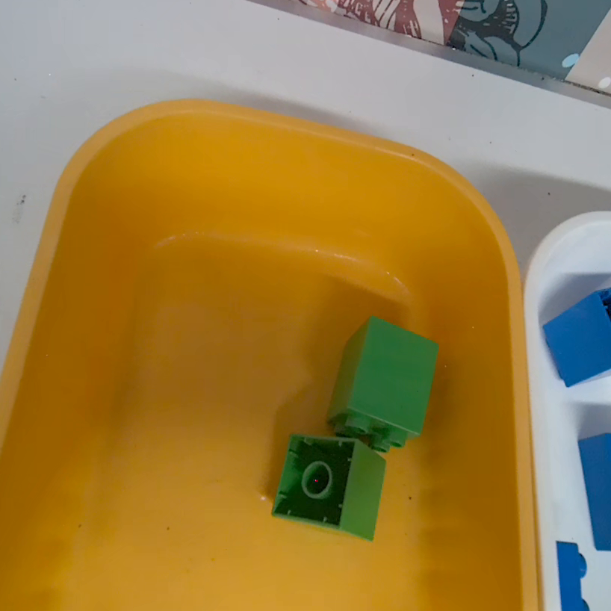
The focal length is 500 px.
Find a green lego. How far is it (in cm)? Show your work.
Position in the image: (332, 482)
Opposite edges: (284, 470), (381, 494)
Size in the image = √((381 - 284)² + (494 - 470)²) = 100 px
Physical size ≈ 3.9 cm
Depth = focal length × physical size / size in the image = 500 × 3.9 / 100 = 19.5 cm
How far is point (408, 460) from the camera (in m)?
0.22
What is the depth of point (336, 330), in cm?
23.3
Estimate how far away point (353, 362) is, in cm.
20.6
